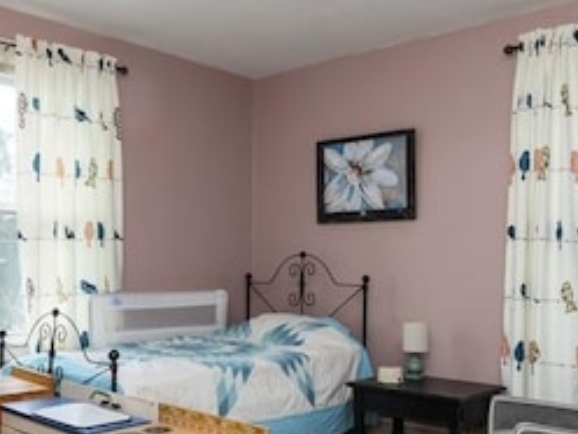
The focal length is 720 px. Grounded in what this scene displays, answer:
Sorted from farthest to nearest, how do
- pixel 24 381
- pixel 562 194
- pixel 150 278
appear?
pixel 150 278 > pixel 562 194 > pixel 24 381

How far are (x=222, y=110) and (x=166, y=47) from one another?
0.68m

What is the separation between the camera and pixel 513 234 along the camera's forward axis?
13.6 feet

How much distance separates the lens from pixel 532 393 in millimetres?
3951

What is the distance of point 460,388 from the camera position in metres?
4.01

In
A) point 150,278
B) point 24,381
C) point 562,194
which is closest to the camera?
point 24,381

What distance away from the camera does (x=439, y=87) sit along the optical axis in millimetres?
4629

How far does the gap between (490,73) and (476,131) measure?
333mm

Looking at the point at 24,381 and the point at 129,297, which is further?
the point at 129,297

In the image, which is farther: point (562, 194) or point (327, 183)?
point (327, 183)

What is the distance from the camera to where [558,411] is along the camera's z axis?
3264 millimetres

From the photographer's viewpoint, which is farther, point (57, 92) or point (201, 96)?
point (201, 96)

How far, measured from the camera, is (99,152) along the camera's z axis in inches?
172

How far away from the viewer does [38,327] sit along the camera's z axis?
398cm

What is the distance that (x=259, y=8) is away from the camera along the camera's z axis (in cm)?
419

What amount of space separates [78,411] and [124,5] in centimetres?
232

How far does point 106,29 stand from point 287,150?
5.17ft

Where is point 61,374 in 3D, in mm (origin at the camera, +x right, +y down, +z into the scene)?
(-1117, 771, 3381)

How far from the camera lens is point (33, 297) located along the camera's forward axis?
13.0ft

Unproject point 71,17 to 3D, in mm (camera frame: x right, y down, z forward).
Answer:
(-1275, -1136, 4255)

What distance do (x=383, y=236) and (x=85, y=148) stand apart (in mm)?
1983

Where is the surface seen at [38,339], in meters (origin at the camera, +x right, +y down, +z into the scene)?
(-1.44, 0.70, 3.97)

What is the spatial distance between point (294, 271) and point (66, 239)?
1784 mm
